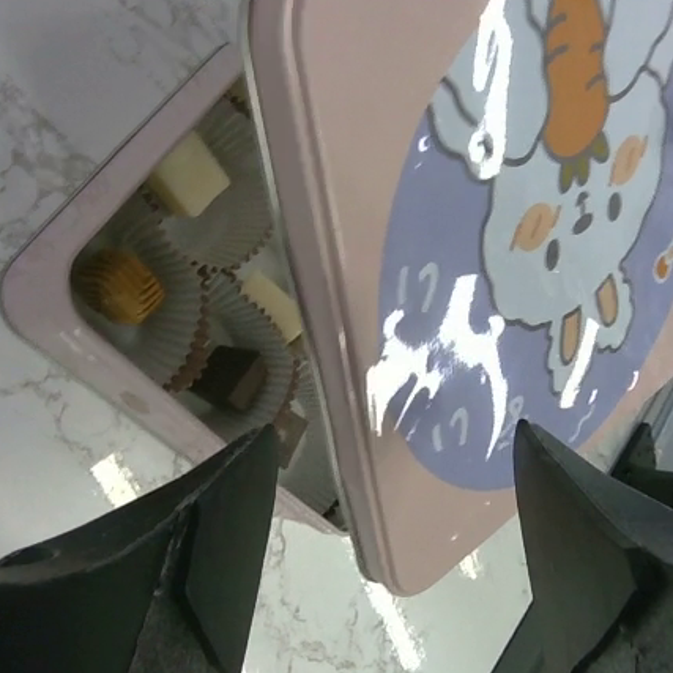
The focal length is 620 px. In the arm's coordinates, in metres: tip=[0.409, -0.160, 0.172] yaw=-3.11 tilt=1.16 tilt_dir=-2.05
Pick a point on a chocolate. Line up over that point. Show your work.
Chocolate: at (188, 178)
Where the gripper would land: (374, 432)
Offset right in the image ≈ 0.018 m (measured parallel to the ground, though from here the point appears left of the landing spot)
Offset up in the image ≈ 0.098 m
Image right, in the arm's axes = (cos(yaw), sin(yaw)) = (cos(-3.11), sin(-3.11)) = (-1.000, -0.032)
Image up, in the arm's axes = (-sin(yaw), cos(yaw)) = (0.032, -1.000)
Move = offset right × image right + offset up × image up = 0.018 × (-1.000, -0.032) + 0.098 × (0.032, -1.000) = (-0.015, -0.099) m
Goal = tip + move = (0.409, -0.160) + (-0.015, -0.099) = (0.394, -0.259) m
Distance to move = √((-0.015)² + (-0.099)²) = 0.100 m
Already lined up (within 0.02 m)? 0.100 ≥ 0.02, so no
